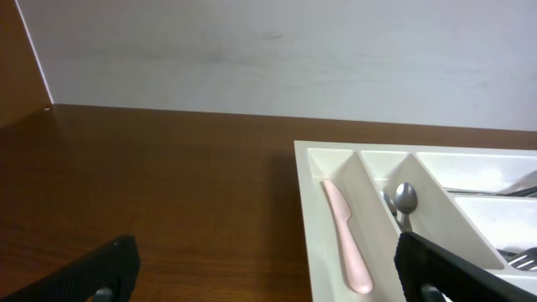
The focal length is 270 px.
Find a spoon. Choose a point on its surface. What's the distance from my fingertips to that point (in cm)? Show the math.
Where the fingertips would meet: pixel (266, 248), depth ≈ 9.5 cm
Spoon: pixel (405, 193), depth ≈ 38.0 cm
Forward = object depth - fingertip depth = 38.0 - 9.5 = 28.5 cm
Right of the fingertips ≈ 19.2 cm
Down from the fingertips ≈ 2.5 cm
Straight-line distance = sqrt(forward^2 + right^2 + down^2) = sqrt(28.5^2 + 19.2^2 + 2.5^2) = 34.5 cm
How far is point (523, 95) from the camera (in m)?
0.575
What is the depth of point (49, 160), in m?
0.441
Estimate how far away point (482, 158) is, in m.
0.401
